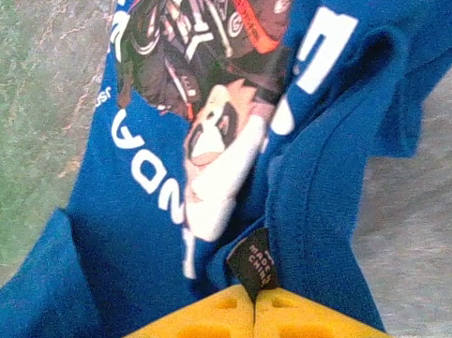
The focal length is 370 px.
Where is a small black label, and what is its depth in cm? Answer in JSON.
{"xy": [250, 261], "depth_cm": 8.7}
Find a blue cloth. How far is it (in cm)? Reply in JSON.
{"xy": [173, 99], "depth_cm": 21.2}
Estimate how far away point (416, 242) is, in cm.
20.1
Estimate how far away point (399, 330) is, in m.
0.21
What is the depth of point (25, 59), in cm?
33.1
